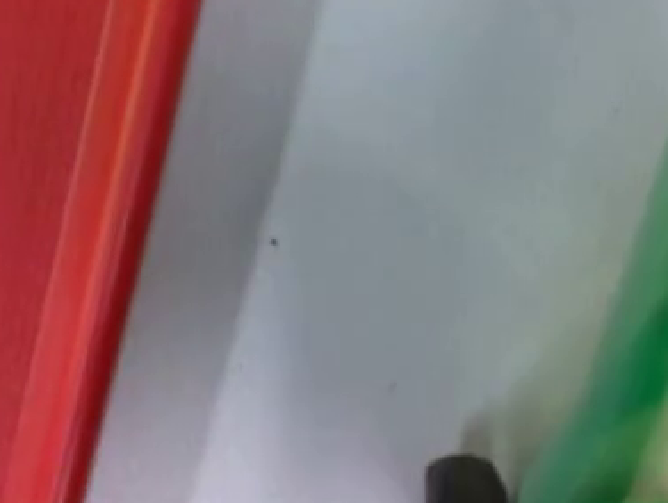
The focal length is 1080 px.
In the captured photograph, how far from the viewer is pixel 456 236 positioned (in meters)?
0.118

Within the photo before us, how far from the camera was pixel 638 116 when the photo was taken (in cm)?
11.4

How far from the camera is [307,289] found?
0.397ft

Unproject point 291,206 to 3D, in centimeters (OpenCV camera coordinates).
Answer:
(-0.5, -0.5, 11.9)

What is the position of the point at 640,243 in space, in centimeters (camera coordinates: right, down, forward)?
(3.3, -0.1, 11.6)

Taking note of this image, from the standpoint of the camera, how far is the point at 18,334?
11.9 centimetres

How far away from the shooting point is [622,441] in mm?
115

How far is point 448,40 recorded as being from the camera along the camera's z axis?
0.113 m

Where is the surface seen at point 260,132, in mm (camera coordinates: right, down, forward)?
(-8, -13, 117)

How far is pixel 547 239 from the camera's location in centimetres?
11.8

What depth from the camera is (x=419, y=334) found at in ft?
0.398

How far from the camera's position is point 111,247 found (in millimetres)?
116

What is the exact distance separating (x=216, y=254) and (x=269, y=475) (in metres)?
0.027

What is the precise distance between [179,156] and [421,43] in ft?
0.095

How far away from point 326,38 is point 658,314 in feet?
0.149

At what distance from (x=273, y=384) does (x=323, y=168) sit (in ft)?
0.084

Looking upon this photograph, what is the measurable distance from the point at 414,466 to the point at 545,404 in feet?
0.055
